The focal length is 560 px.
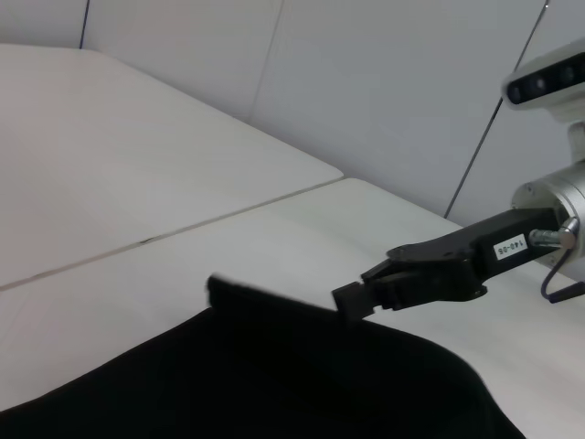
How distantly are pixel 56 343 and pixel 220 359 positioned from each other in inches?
4.18

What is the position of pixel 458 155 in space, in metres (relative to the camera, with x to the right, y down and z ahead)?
(0.263, -0.104, 0.856)

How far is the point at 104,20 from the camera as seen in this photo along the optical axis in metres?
1.07

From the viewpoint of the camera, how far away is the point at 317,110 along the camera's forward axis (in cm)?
93.7

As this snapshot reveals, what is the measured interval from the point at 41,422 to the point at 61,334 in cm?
7.7

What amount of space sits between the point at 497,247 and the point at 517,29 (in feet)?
1.79

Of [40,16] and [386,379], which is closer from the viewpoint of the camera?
[386,379]

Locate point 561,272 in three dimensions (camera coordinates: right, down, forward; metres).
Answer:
(0.401, 0.072, 0.820)

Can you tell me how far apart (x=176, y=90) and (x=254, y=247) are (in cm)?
56.8

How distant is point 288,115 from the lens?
3.161 ft

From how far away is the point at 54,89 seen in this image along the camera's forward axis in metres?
0.81

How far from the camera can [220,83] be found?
1.00 m

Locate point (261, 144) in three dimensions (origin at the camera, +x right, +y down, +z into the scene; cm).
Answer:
(-4.0, -12.9, 91.1)

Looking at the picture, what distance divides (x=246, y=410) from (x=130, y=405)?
71 millimetres

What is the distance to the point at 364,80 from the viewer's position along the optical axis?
88.9 cm

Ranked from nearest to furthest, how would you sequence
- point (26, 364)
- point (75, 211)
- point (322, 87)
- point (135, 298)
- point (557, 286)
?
point (26, 364) < point (135, 298) < point (75, 211) < point (557, 286) < point (322, 87)

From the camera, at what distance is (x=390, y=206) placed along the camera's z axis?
0.83 metres

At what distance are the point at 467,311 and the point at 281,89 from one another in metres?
0.53

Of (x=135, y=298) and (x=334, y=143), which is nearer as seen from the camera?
(x=135, y=298)

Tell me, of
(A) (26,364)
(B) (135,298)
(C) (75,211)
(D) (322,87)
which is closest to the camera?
(A) (26,364)

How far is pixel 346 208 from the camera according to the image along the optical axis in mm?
761

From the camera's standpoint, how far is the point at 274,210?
0.67m
